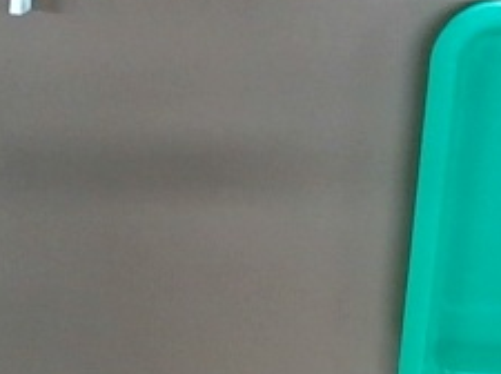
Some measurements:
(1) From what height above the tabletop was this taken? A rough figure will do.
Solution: ~49 centimeters
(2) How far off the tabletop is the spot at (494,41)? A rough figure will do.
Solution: ~0 centimeters
